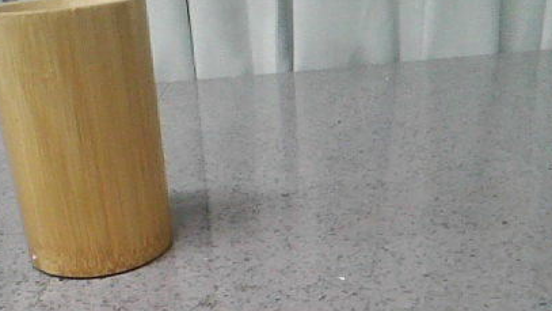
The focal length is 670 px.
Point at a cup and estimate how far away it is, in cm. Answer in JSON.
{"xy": [69, 61], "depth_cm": 29.8}
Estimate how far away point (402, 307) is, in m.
0.291
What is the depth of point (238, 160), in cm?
49.0
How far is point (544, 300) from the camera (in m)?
0.284
